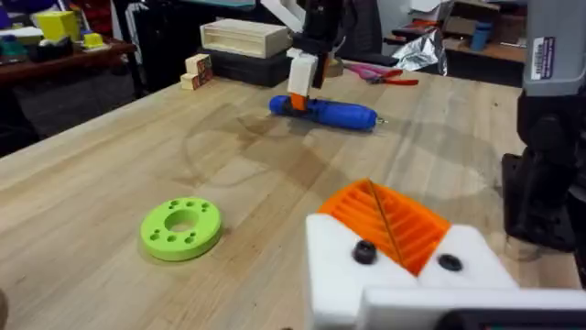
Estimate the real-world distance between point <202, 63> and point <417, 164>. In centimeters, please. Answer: 53.8
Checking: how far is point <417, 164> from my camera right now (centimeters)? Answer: 52.5
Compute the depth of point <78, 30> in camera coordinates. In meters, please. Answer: 1.420
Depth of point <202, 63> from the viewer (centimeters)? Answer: 78.3
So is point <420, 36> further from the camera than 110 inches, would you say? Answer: no
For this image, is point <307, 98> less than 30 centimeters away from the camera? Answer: no
